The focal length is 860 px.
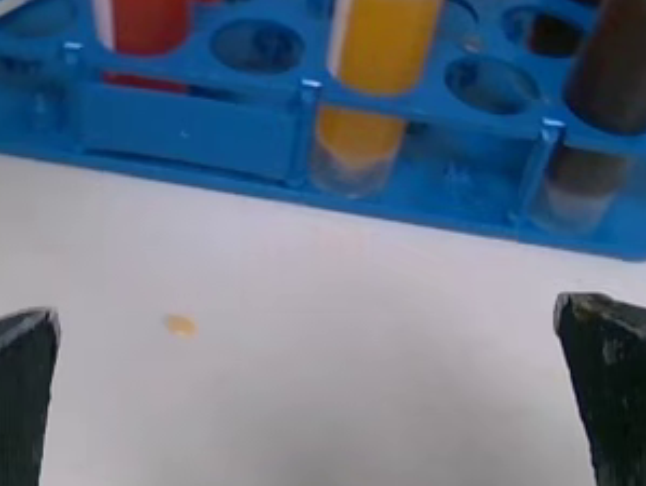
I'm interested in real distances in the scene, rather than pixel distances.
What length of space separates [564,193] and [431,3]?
76 millimetres

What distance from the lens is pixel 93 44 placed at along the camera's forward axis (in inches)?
10.03

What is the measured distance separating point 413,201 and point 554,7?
8.3 centimetres

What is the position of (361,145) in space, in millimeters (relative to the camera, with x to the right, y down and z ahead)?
(12, -30, 268)

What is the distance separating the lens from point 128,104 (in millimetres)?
262

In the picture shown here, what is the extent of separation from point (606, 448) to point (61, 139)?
0.752ft

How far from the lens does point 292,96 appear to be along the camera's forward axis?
0.841 feet

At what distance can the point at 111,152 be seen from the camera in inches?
11.18

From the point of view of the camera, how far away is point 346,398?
23.8cm

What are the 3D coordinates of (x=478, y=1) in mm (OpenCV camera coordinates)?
(52, -81, 298)

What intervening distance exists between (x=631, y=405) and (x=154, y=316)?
18.3cm

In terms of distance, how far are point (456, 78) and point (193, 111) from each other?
0.083 meters

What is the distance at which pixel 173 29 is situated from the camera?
10.00 inches

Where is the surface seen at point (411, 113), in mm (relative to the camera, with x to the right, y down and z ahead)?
(25, -37, 253)

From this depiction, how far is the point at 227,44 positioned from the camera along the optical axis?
27.4 centimetres

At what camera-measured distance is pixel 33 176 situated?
0.283m

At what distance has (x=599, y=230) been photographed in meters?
0.289

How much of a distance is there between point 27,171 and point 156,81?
0.060 metres
